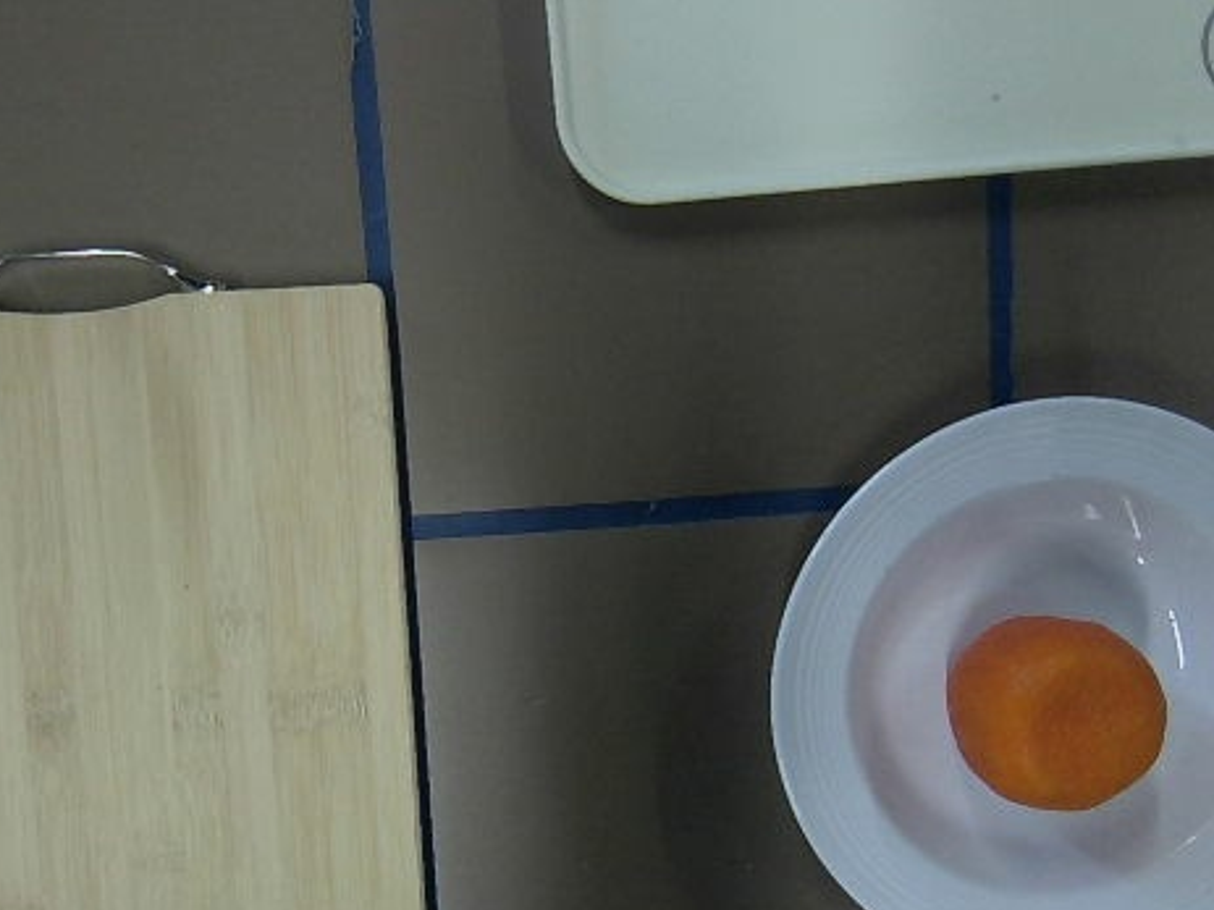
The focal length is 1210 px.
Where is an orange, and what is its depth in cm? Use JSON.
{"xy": [1055, 701], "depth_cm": 42.5}
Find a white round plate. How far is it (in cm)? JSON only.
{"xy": [1084, 507], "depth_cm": 46.6}
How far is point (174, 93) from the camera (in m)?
0.465
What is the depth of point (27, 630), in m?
0.481
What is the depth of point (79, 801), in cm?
48.8
